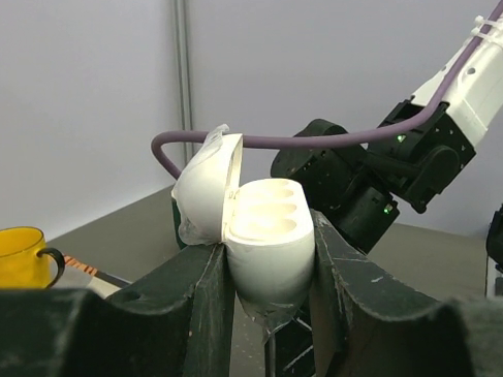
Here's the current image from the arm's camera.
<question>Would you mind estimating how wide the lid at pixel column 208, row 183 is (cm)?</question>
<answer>1.8 cm</answer>
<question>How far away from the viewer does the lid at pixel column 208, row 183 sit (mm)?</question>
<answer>108 mm</answer>
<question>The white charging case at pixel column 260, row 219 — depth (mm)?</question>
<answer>111 mm</answer>
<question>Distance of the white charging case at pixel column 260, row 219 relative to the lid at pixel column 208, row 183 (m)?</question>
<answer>0.017 m</answer>
